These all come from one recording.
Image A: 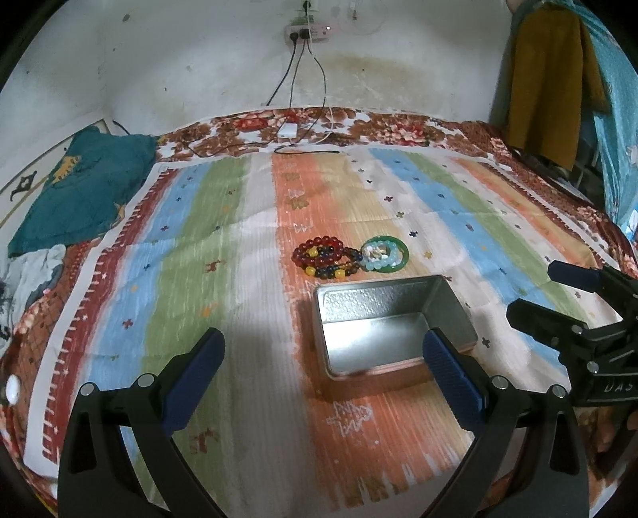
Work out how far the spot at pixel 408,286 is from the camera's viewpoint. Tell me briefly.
25 cm or so.
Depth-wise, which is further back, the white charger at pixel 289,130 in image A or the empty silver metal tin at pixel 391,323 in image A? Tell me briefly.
I'd go with the white charger.
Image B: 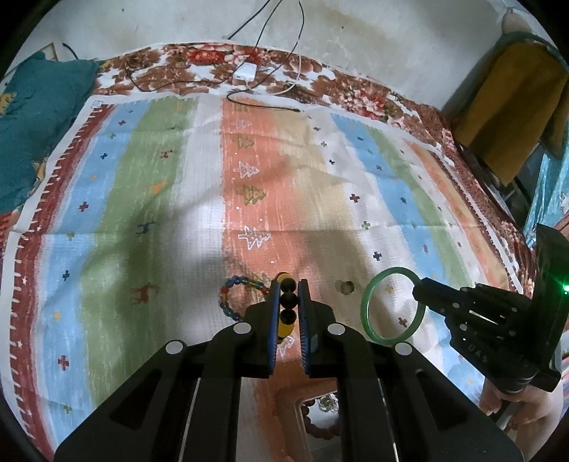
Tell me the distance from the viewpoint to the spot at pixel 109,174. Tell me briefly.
I'd say 26 cm.
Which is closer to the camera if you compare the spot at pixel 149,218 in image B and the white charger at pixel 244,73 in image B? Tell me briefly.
The spot at pixel 149,218 in image B, I think.
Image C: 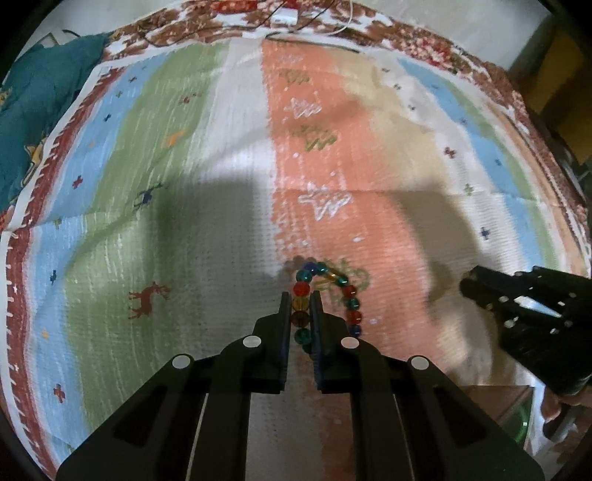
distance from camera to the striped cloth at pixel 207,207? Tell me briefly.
The depth is 16 cm.
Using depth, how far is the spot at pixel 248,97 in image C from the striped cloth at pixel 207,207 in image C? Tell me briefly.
Straight line: 16 cm.
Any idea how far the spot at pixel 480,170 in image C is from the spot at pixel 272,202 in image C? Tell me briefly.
About 30 cm apart.
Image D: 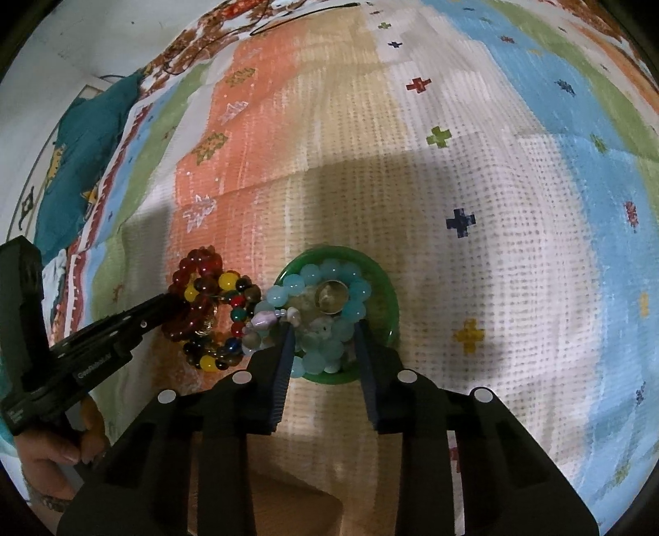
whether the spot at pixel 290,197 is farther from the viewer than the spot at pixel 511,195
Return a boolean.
True
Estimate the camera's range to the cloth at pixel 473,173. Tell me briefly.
Maybe 12 cm.
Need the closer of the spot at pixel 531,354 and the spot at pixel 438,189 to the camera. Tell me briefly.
The spot at pixel 531,354 sits closer.
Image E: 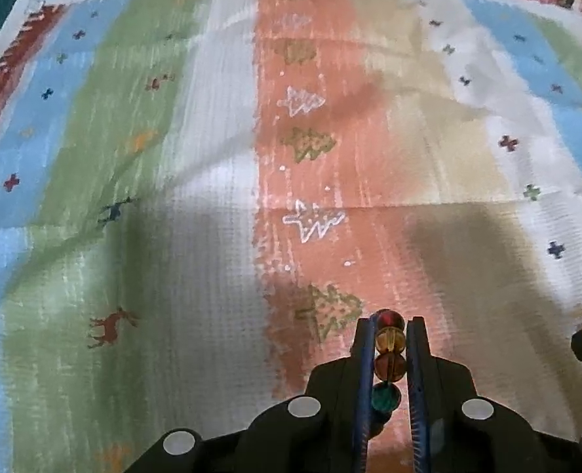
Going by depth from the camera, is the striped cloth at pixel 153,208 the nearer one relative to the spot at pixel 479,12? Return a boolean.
True
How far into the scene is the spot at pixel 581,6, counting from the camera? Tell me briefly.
About 58 cm.
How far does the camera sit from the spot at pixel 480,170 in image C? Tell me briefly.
Estimated at 24 cm.
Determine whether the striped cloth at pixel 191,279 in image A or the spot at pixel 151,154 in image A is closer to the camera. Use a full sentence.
The striped cloth at pixel 191,279 in image A is nearer the lens.
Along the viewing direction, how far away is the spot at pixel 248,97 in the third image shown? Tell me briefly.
It's about 22 cm away.
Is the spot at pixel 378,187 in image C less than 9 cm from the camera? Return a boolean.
False
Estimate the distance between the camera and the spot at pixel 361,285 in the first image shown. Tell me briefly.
Depth: 23 cm.
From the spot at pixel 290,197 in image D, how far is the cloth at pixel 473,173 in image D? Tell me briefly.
Close to 11 cm.
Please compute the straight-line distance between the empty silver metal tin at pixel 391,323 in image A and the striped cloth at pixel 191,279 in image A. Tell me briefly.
Estimated: 27 cm.
